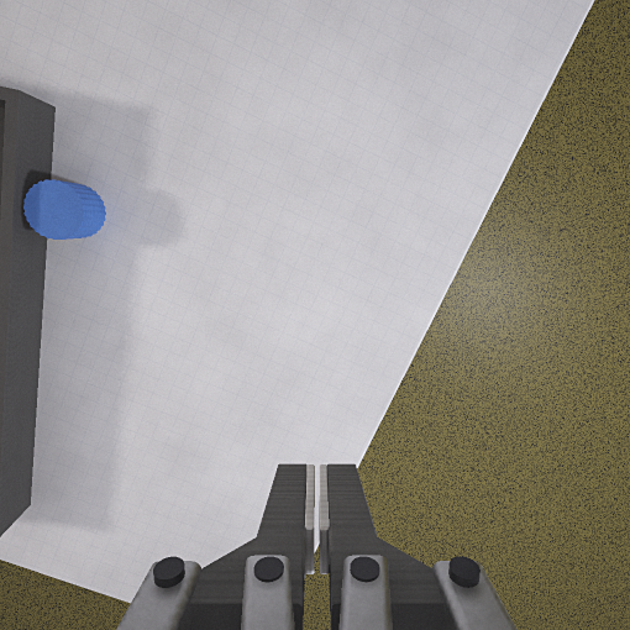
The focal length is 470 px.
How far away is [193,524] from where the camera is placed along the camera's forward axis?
0.331 meters

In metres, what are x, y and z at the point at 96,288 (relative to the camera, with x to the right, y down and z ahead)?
(-0.138, -0.017, 0.296)

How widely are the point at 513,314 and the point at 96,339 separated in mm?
1001

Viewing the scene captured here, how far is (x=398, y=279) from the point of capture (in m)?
0.301

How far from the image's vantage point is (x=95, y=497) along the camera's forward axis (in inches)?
12.78

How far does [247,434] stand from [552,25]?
1.040 ft

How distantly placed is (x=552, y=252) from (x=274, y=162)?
3.195 feet

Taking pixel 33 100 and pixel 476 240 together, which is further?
pixel 476 240

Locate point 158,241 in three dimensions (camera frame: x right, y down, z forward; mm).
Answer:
(-97, -46, 292)

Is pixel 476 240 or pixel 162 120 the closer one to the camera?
pixel 162 120

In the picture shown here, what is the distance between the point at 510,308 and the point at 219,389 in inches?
37.15

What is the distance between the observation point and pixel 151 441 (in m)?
0.318

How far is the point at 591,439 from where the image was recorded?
1.168m

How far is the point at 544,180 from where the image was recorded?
40.84 inches

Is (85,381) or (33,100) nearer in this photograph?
(33,100)

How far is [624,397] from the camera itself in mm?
1148

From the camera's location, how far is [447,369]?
111.8 cm
